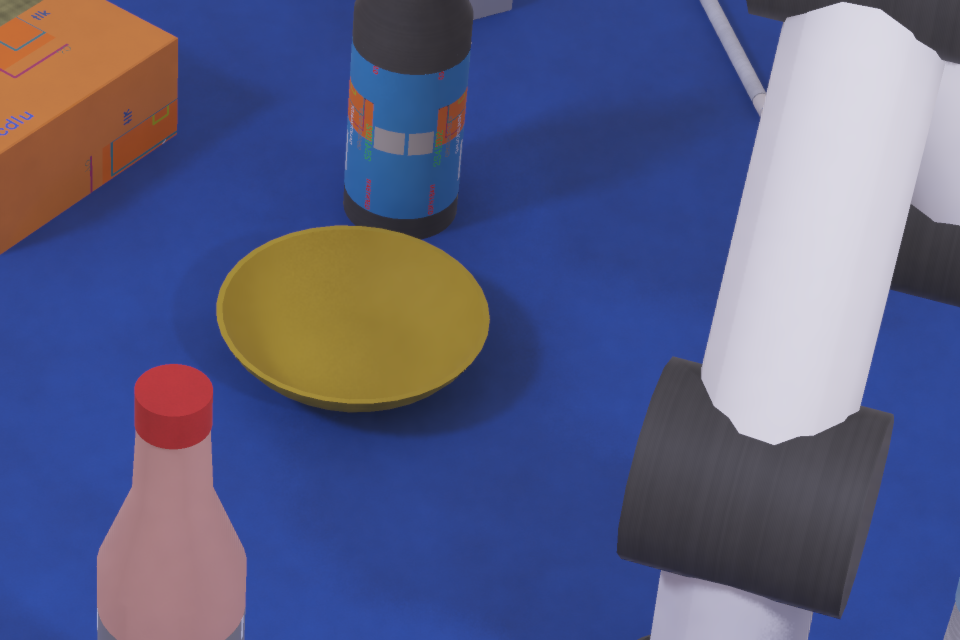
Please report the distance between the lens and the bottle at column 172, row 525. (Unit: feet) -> roughly 4.0 feet
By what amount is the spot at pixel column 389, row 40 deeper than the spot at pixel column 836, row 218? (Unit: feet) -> roughly 1.1 feet
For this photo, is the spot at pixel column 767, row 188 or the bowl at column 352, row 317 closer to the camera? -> the spot at pixel column 767, row 188
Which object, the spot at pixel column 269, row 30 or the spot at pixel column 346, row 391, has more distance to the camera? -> the spot at pixel column 269, row 30
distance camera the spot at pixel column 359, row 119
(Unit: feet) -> roughly 5.2 feet
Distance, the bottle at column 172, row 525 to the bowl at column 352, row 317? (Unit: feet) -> roughly 1.2 feet
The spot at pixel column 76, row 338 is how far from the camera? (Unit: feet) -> roughly 5.1 feet
